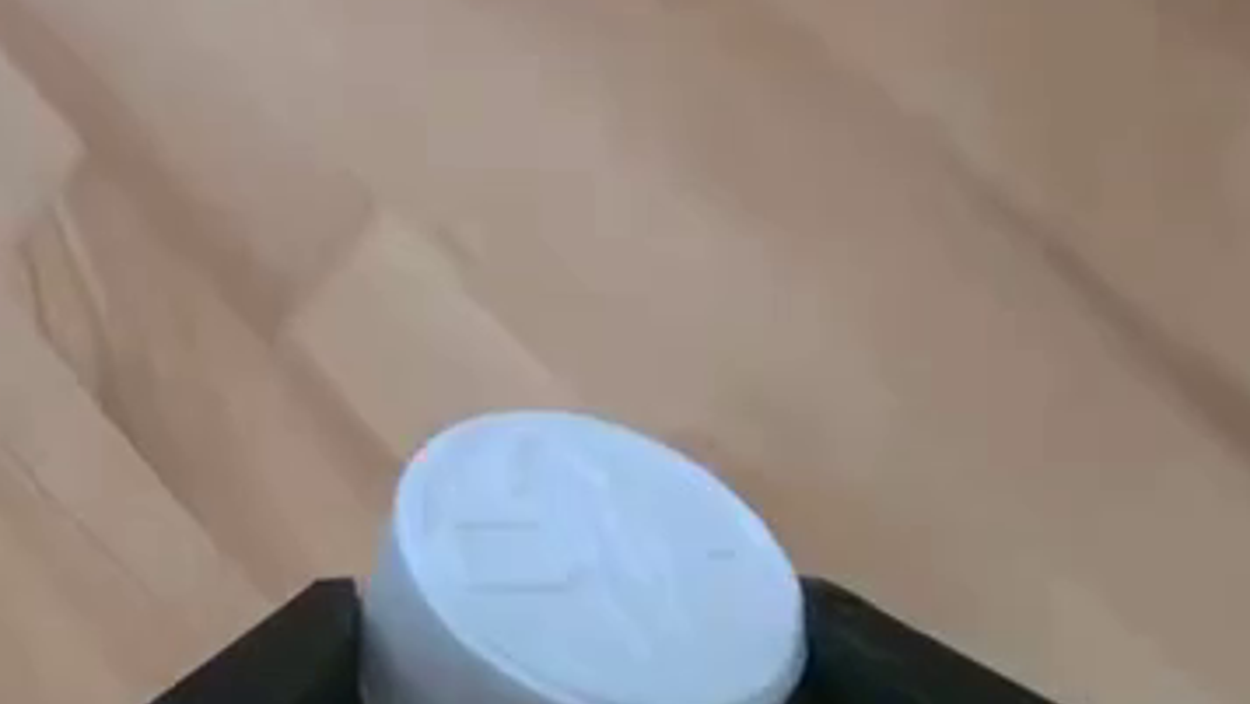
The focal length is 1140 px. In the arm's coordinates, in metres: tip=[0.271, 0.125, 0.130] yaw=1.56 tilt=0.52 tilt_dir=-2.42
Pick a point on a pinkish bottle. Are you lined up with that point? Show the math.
Pinkish bottle: pixel (572, 670)
Spot straight below the gripper: (582, 620)
Gap right in the image ≈ 0.006 m
Gap up in the image ≈ -0.001 m
Image right, in the arm's axes = (cos(yaw), sin(yaw)) = (cos(1.56), sin(1.56)) = (0.011, 1.000)
Image up, in the arm's axes = (-sin(yaw), cos(yaw)) = (-1.000, 0.011)
Move = gap right × image right + gap up × image up = 0.006 × (0.011, 1.000) + (-0.001) × (-1.000, 0.011) = (0.001, 0.006) m
Goal = tip + move = (0.271, 0.125) + (0.001, 0.006) = (0.272, 0.131) m
Distance to move = √(0.001² + 0.006²) = 0.006 m
Lined up (within 0.02 m)? 0.006 < 0.02, so yes
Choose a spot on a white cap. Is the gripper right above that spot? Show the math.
White cap: pixel (589, 597)
Spot straight below the gripper: (582, 620)
Gap right in the image ≈ 0.005 m
Gap up in the image ≈ 0.004 m
Image right, in the arm's axes = (cos(yaw), sin(yaw)) = (cos(1.56), sin(1.56)) = (0.011, 1.000)
Image up, in the arm's axes = (-sin(yaw), cos(yaw)) = (-1.000, 0.011)
Move = gap right × image right + gap up × image up = 0.005 × (0.011, 1.000) + 0.004 × (-1.000, 0.011) = (-0.004, 0.005) m
Goal = tip + move = (0.271, 0.125) + (-0.004, 0.005) = (0.267, 0.130) m
Distance to move = √((-0.004)² + 0.005²) = 0.006 m
Lined up (within 0.02 m)? 0.006 < 0.02, so yes
